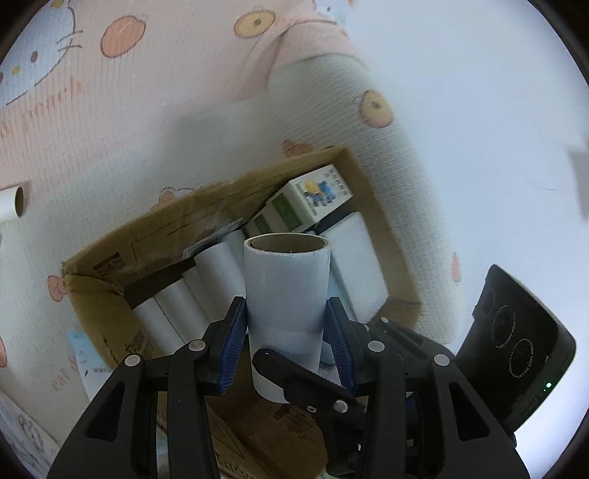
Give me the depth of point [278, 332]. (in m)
0.104 m
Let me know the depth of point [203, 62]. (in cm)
26.4 cm
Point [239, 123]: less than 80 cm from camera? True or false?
true
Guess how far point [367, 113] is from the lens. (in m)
0.257 m
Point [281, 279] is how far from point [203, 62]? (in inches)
15.1 in
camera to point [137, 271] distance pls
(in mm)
170 mm
